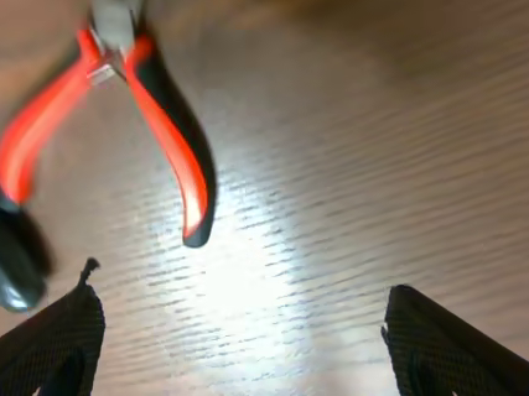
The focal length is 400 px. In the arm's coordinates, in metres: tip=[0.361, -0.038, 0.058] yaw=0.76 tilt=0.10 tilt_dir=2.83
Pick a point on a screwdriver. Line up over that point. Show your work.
Screwdriver: pixel (4, 265)
Where the gripper would land: (251, 199)
Gap right in the image: about -0.100 m
Gap up in the image: about -0.027 m
Image right, in the arm's axes = (cos(yaw), sin(yaw)) = (cos(0.76), sin(0.76)) = (0.725, 0.689)
Image up, in the arm's axes = (-sin(yaw), cos(yaw)) = (-0.689, 0.725)
Move = gap right * image right + gap up * image up = -0.100 * (0.725, 0.689) + (-0.027) * (-0.689, 0.725) = (-0.054, -0.088) m
Goal = tip + move = (0.361, -0.038) + (-0.054, -0.088) = (0.307, -0.126) m
Distance to move = sqrt((-0.054)^2 + (-0.088)^2) = 0.103 m
Already lined up (within 0.02 m)? 0.103 >= 0.02, so no
